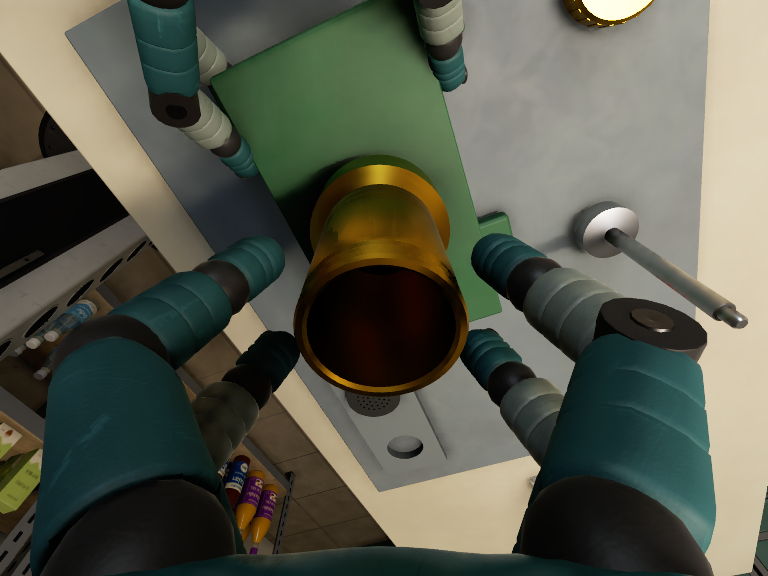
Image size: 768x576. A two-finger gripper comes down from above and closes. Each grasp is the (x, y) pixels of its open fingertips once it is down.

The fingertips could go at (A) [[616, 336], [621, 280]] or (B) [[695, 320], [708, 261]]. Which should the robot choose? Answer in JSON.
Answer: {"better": "B", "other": "misses"}

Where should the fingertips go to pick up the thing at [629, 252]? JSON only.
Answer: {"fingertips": [[672, 314], [723, 270]]}

